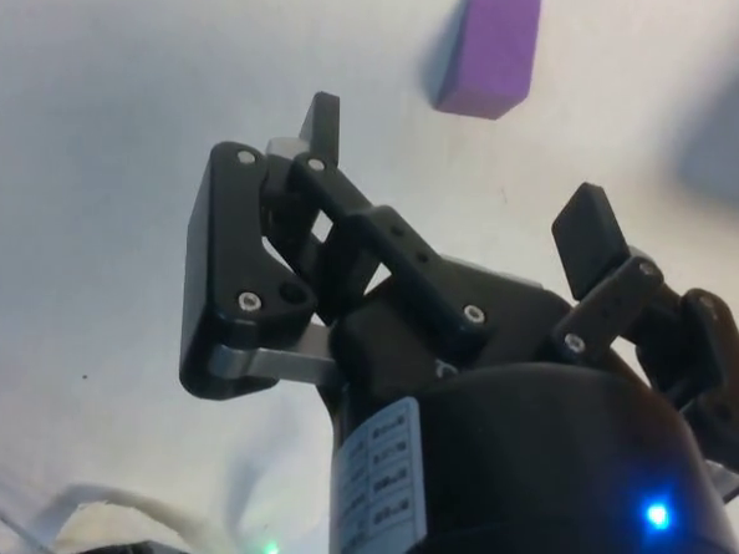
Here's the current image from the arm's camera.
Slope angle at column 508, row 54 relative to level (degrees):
35
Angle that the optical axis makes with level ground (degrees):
48
